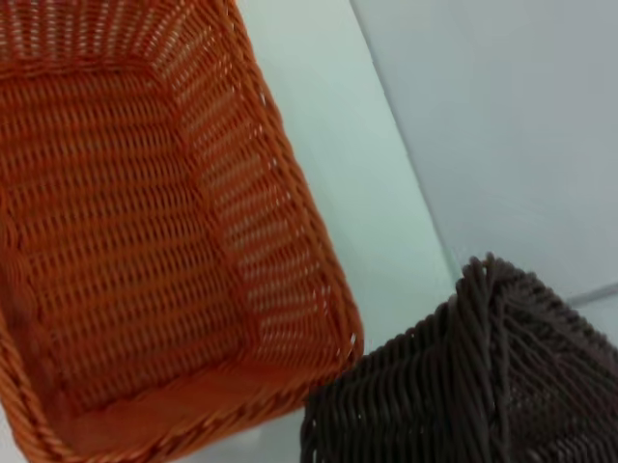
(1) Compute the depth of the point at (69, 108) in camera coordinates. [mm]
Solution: 394 millimetres
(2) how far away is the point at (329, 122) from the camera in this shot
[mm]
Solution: 542 millimetres
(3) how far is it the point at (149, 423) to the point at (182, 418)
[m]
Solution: 0.018 metres
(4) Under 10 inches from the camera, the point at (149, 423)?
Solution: no
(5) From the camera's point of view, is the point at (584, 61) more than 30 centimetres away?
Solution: yes
